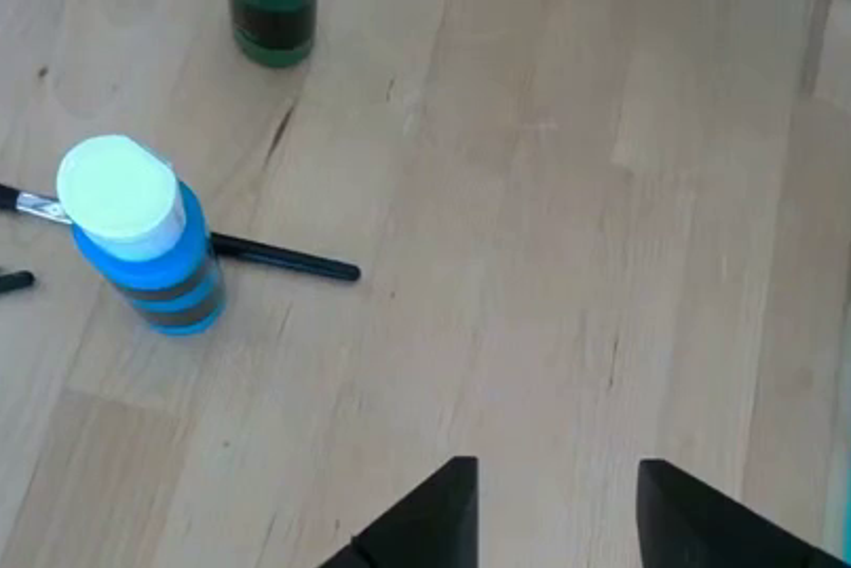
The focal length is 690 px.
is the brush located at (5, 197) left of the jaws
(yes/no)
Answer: yes
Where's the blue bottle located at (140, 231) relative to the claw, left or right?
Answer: left
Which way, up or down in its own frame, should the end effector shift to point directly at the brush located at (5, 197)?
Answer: up
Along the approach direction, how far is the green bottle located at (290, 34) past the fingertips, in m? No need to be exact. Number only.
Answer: 0.20
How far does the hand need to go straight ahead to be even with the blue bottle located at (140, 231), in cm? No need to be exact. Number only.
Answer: 7
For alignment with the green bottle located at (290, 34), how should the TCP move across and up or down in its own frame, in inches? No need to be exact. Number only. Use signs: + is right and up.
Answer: -4, 3
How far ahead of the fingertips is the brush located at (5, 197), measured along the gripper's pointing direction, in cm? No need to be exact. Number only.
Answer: 16
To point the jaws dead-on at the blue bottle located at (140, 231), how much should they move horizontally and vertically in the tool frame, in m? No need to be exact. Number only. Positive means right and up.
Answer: -0.10, 0.03
